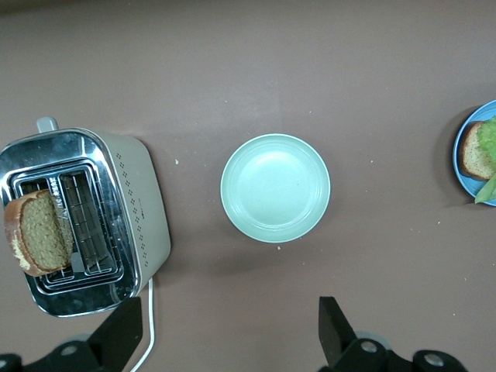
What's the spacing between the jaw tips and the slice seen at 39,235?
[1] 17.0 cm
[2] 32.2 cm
[2] 32.2 cm
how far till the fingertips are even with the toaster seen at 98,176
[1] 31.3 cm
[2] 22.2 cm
[2] 22.2 cm
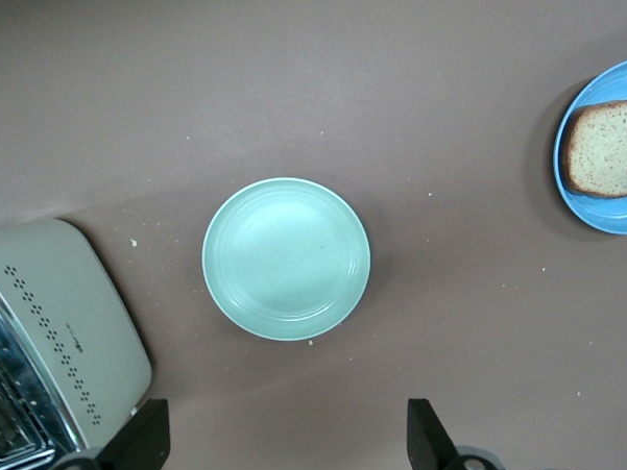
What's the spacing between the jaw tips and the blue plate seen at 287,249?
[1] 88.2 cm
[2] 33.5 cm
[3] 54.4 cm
[2] 33.5 cm
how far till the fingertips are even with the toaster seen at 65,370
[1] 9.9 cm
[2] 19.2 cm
[2] 19.2 cm
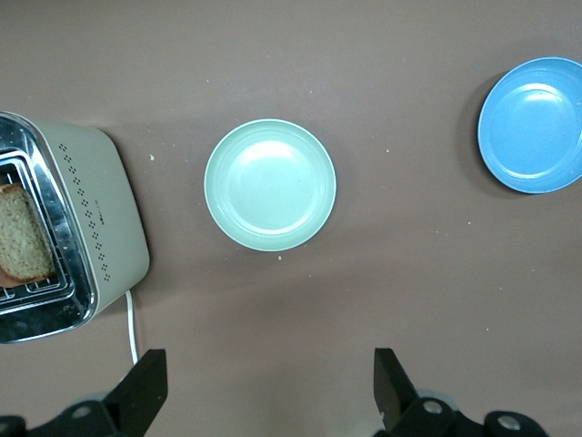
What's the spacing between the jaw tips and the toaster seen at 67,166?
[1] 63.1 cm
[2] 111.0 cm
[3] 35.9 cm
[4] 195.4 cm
[3] 35.9 cm
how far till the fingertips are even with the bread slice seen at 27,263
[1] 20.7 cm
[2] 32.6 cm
[1] 20.7 cm
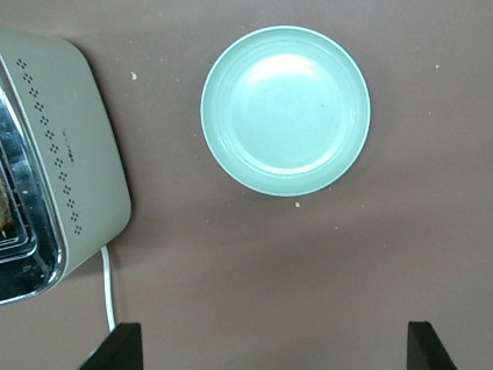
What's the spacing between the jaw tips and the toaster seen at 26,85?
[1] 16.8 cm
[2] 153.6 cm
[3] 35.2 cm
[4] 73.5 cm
[3] 35.2 cm
